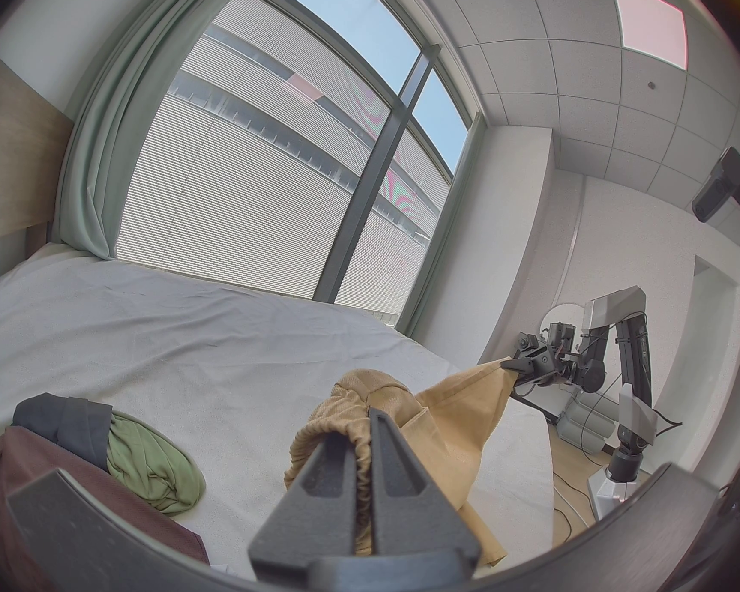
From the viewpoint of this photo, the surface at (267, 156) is 1.01 m away.
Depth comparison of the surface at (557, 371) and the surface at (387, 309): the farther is the surface at (387, 309).
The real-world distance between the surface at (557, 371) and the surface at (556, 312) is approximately 2.50 m.
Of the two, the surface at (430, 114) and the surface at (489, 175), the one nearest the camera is the surface at (430, 114).
